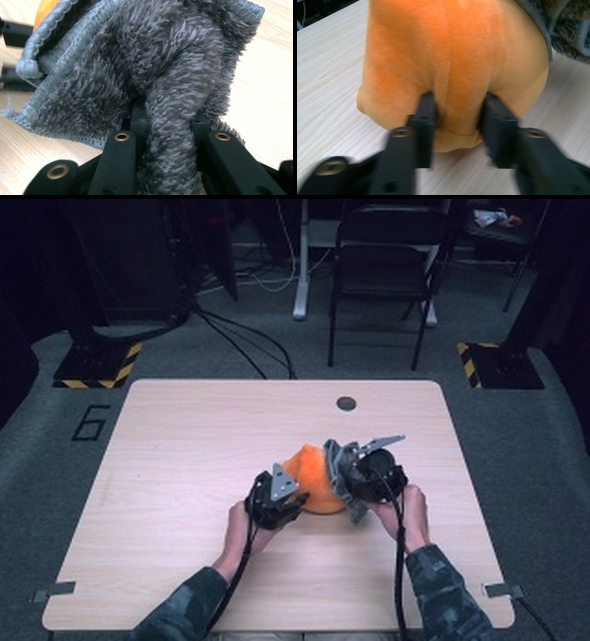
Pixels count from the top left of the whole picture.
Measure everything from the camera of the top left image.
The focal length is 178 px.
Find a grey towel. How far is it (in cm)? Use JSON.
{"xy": [137, 61], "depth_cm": 9.1}
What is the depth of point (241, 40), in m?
0.09
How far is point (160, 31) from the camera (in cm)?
7.6
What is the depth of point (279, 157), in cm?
17.1
